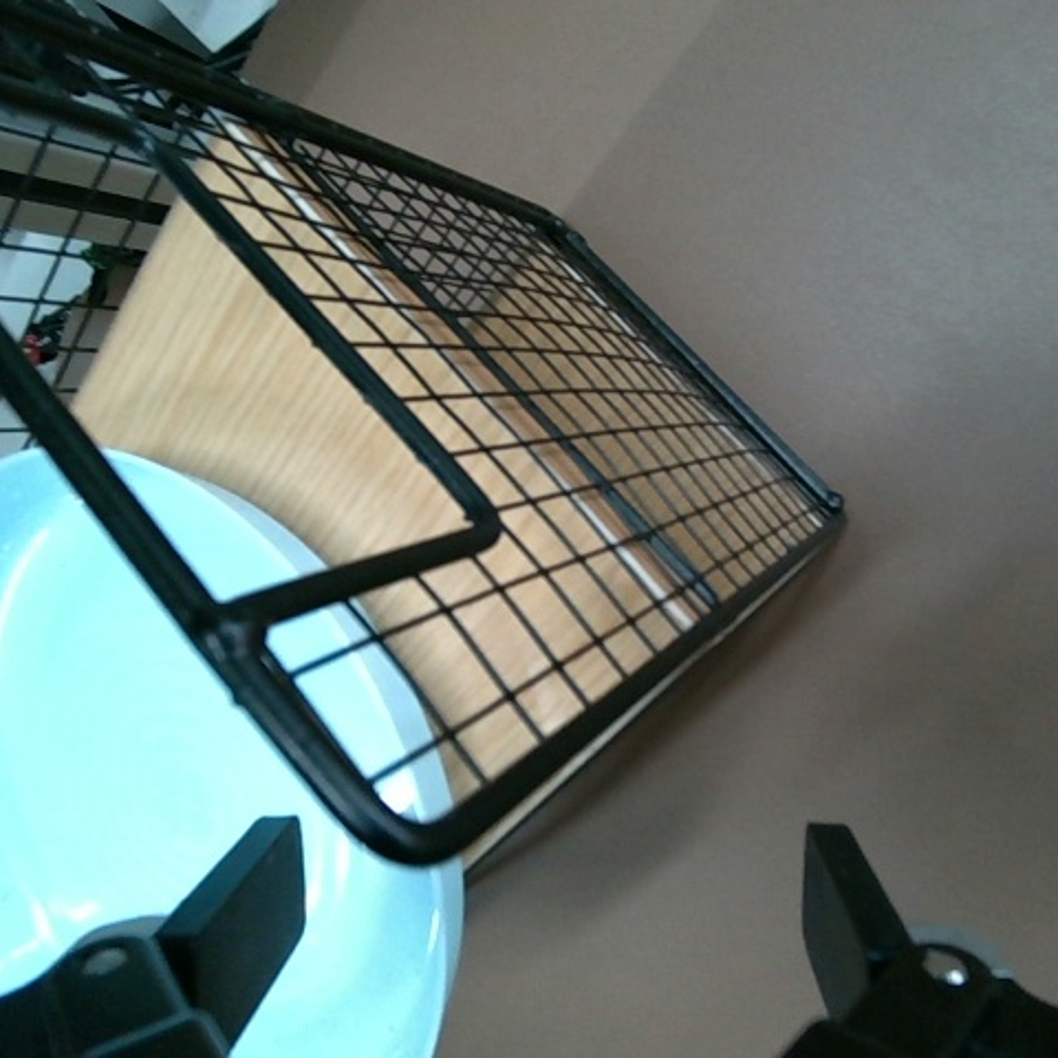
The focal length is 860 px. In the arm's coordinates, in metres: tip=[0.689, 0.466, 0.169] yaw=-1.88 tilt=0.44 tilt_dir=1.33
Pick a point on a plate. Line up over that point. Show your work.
Plate: at (87, 765)
Where the gripper would land: (779, 630)
Offset right in the picture ~ -0.147 m
Offset up in the picture ~ -0.011 m
Picture right, in the arm's axes = (cos(yaw), sin(yaw)) = (cos(-1.88), sin(-1.88)) = (-0.304, -0.953)
Picture up, in the arm's axes = (-sin(yaw), cos(yaw)) = (0.953, -0.304)
Move = offset right * picture right + offset up * picture up = -0.147 * (-0.304, -0.953) + (-0.011) * (0.953, -0.304) = (0.034, 0.143) m
Goal = tip + move = (0.689, 0.466) + (0.034, 0.143) = (0.723, 0.609) m
Distance to move = sqrt(0.034**2 + 0.143**2) = 0.147 m
Lined up already (within 0.02 m)? 0.147 >= 0.02, so no
